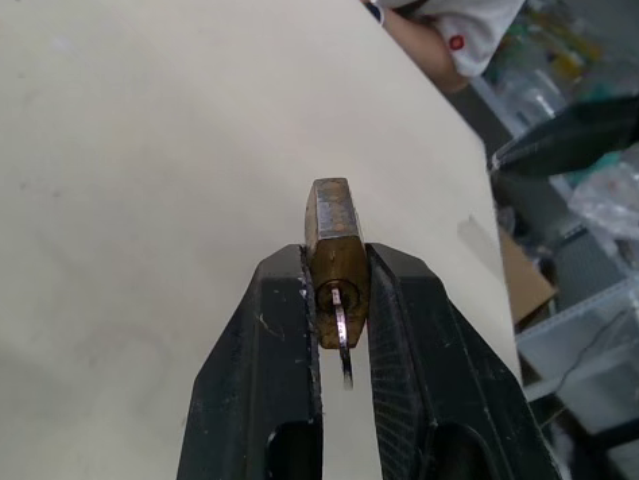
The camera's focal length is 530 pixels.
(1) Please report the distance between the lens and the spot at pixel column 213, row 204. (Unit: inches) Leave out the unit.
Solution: 7.6
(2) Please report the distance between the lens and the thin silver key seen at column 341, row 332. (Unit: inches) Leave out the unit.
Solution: 3.7
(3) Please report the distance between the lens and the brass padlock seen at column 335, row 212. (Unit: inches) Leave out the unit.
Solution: 4.1
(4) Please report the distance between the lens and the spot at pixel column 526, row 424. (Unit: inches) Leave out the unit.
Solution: 2.5
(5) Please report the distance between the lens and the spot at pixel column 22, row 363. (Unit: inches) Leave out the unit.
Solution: 4.6
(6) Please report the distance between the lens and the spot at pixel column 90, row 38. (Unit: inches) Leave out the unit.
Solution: 7.4
